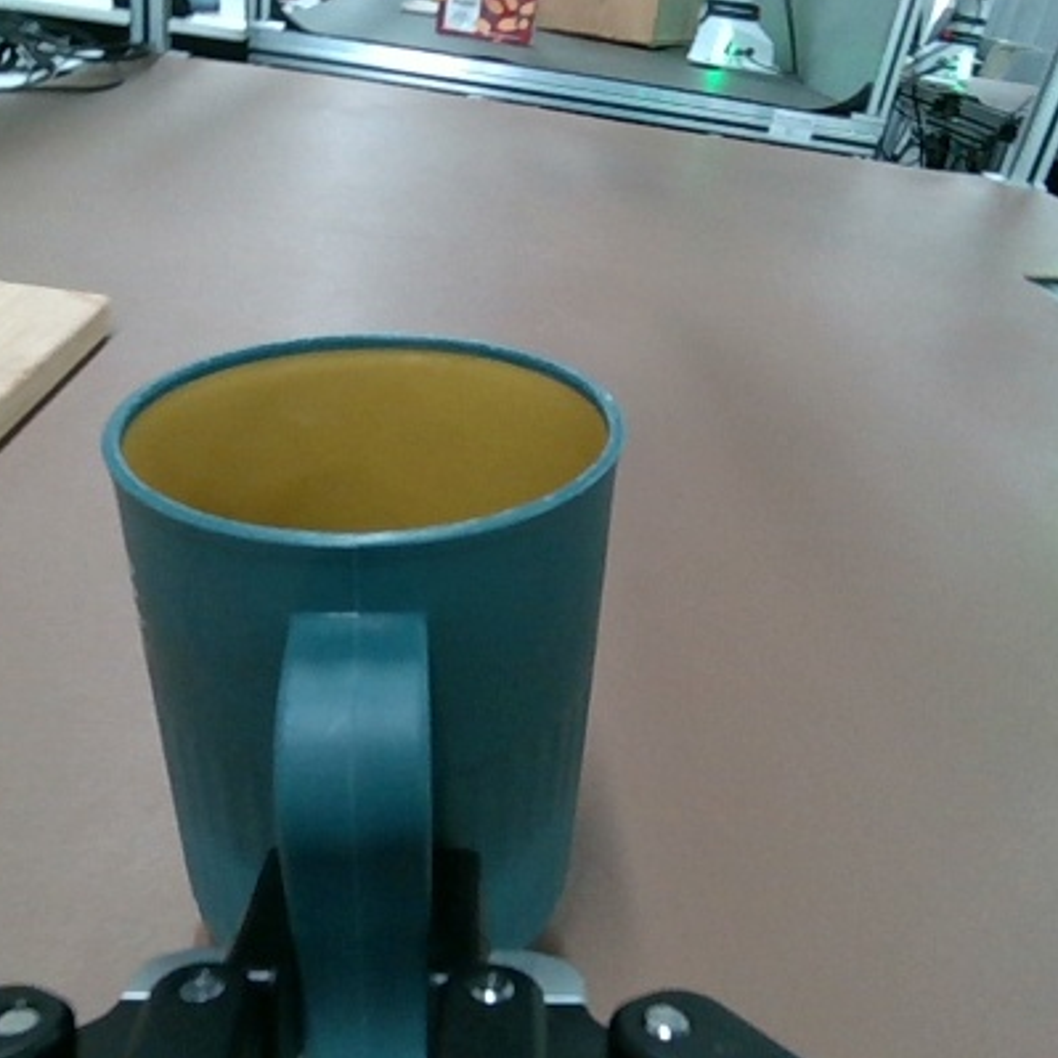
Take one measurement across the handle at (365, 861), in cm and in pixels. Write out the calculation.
Real size ≈ 1.8 cm
Endpoints: (282, 861), (430, 861)
Size in pixels = 430 - 282 = 148 px
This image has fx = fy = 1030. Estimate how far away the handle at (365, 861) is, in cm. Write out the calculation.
Depth = focal length * real size / size in pixels = 1030 * 1.8 / 148 = 12.5 cm
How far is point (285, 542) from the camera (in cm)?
13.0
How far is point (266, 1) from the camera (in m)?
1.94
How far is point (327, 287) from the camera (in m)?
0.58
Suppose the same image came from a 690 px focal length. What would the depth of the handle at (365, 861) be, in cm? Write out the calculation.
Depth = focal length * real size / size in pixels = 690 * 1.8 / 148 = 8.4 cm
